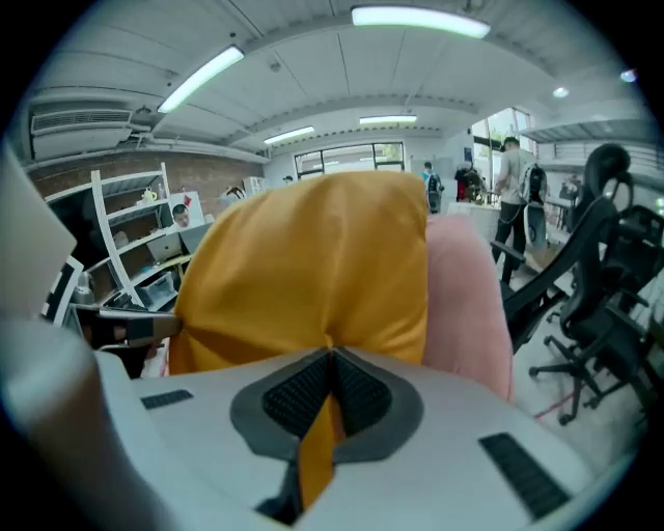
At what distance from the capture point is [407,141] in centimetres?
357.8

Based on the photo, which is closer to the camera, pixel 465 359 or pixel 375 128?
pixel 465 359

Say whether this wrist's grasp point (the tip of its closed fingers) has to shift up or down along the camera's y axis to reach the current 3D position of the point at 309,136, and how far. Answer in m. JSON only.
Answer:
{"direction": "up", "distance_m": 3.761}

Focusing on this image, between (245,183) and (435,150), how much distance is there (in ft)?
18.129

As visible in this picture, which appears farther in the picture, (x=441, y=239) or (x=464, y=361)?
(x=441, y=239)

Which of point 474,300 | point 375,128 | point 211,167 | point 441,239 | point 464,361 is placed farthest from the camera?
point 375,128

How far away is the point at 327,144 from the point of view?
3899 millimetres

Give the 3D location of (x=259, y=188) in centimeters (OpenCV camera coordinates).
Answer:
(-214.4, -231.5, 398.1)

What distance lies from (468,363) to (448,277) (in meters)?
0.119

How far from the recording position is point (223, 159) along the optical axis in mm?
2875

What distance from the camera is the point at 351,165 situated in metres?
4.174

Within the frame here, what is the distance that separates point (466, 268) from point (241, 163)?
517.2cm

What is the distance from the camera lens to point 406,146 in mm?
3646

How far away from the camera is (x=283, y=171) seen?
4.314 m

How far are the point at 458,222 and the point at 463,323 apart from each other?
17.2 cm

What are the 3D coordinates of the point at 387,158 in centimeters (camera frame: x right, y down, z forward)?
(159.2, -329.4, 397.6)

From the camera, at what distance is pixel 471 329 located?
0.505 feet

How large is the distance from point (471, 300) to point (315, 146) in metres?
5.312

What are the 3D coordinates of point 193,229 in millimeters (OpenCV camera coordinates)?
(-1158, -318, 1013)

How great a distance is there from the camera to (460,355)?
0.493ft

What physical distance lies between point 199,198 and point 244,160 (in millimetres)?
2002

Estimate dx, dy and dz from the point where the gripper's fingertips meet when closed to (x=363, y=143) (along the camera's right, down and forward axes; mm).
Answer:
(859, -3664, 3677)

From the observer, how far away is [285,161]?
4.176 metres

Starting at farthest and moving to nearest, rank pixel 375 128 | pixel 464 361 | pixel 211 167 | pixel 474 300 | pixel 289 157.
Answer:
pixel 289 157
pixel 375 128
pixel 211 167
pixel 474 300
pixel 464 361

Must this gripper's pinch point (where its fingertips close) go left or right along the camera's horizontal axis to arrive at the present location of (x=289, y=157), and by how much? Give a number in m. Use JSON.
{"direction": "left", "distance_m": 1.347}

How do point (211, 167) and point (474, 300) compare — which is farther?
point (211, 167)

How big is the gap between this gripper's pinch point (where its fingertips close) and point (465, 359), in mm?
184
